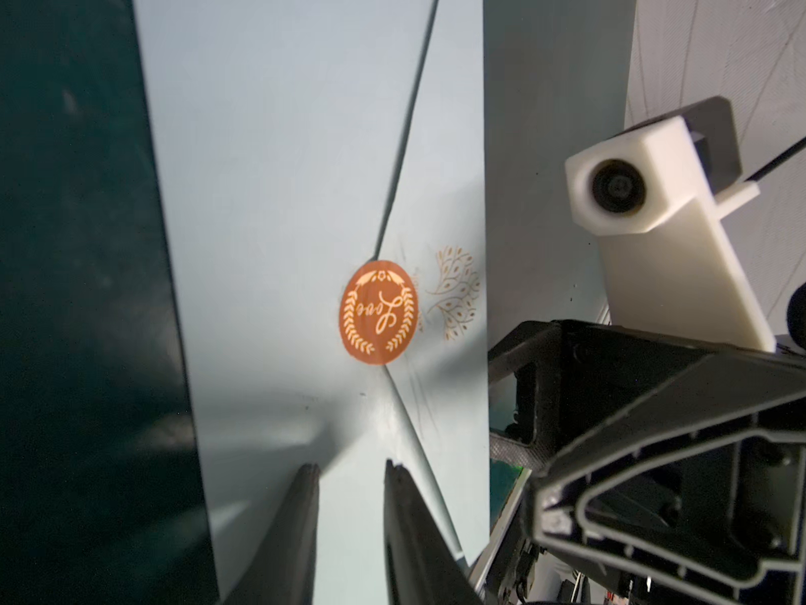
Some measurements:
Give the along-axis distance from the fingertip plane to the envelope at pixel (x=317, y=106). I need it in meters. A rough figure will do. about 0.02 meters
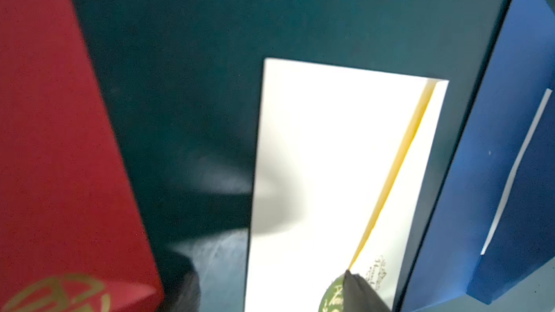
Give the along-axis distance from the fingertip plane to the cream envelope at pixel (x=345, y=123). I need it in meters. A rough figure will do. about 0.04 meters
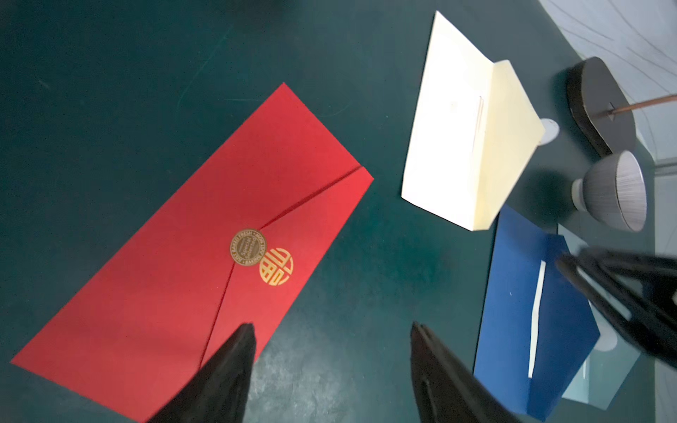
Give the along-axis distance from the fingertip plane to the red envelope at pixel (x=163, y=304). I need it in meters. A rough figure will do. about 0.04 meters
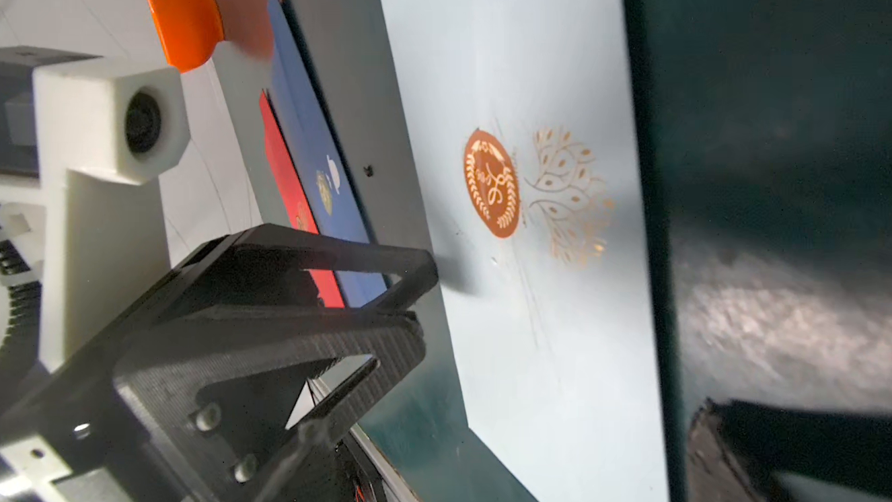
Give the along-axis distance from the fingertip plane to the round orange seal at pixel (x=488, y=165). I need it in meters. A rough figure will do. about 0.06 meters
